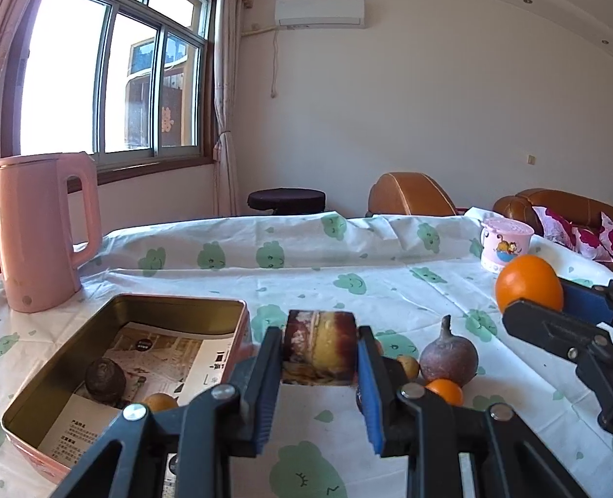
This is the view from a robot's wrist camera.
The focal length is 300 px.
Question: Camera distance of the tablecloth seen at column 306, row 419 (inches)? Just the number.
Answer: 7.5

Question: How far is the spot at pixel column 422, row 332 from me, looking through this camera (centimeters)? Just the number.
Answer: 29.4

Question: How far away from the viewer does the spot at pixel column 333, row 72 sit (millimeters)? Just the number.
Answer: 2274

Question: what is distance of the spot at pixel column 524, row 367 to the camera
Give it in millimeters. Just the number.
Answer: 216

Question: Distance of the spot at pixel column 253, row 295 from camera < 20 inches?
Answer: Yes.

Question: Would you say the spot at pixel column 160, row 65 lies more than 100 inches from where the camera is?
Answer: No.

